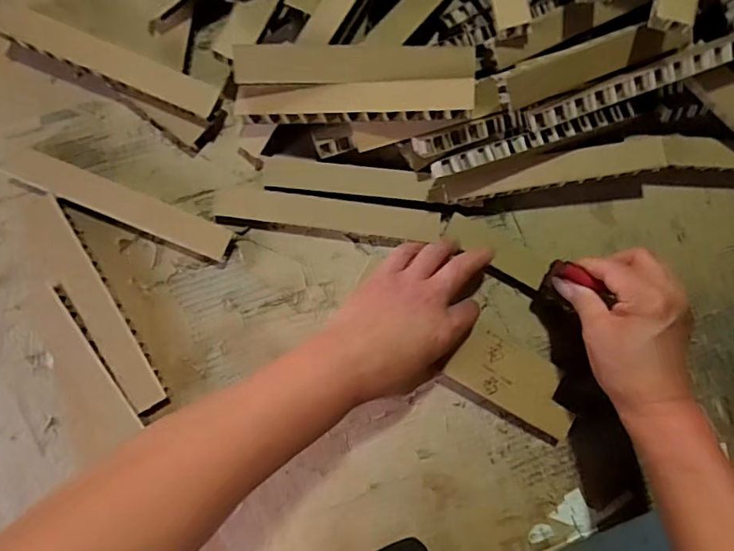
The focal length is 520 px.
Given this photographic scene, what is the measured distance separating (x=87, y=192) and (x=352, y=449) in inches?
12.89

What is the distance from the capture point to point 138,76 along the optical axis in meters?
0.476

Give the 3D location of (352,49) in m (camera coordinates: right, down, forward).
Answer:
(-0.011, -0.197, 0.458)

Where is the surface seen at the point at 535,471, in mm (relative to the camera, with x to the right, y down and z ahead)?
(154, 180, 466)

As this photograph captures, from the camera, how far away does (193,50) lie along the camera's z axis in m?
0.505

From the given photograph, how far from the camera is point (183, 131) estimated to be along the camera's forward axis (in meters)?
0.484

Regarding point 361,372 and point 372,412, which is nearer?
point 361,372

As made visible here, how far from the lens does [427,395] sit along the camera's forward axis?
472 mm

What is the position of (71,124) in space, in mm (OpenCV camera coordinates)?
(-270, -138, 501)

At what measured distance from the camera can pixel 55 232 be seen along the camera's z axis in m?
0.478

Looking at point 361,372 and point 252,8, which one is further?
point 252,8

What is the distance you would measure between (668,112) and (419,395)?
1.153 ft

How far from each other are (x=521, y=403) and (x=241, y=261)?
281 millimetres

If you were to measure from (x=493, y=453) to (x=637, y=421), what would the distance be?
15.1cm

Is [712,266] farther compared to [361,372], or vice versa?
[712,266]

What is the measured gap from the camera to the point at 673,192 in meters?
0.496

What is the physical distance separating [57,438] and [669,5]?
597 mm

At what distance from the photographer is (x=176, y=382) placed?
1.545 ft

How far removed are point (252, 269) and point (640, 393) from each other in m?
0.335

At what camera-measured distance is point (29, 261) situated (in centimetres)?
48.2

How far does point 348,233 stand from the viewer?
19.00 inches
